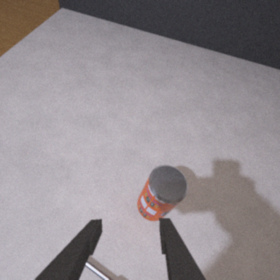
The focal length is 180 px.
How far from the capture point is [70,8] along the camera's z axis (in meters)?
0.843

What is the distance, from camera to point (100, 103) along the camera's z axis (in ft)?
1.761

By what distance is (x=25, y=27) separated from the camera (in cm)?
195.8

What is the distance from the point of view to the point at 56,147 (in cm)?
43.1

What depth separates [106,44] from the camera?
0.735m

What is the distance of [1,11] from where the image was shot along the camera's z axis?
206.0 centimetres

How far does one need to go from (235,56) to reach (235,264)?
0.876 metres

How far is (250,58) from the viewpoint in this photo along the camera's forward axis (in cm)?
87.1

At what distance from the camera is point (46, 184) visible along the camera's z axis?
14.87 inches

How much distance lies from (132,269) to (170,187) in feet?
0.538

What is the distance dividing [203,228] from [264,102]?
57.4 centimetres

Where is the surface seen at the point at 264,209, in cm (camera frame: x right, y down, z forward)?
(29.5, 16.4, 42.9)

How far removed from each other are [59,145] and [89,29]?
0.588 m

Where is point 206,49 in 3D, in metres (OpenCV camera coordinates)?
(0.318, -0.428, 0.868)

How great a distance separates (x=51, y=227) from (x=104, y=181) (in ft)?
0.414

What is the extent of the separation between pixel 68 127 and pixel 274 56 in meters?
0.960

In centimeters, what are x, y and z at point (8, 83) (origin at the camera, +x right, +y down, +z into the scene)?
(-36.4, -15.6, 52.1)

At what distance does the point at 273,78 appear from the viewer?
820 mm
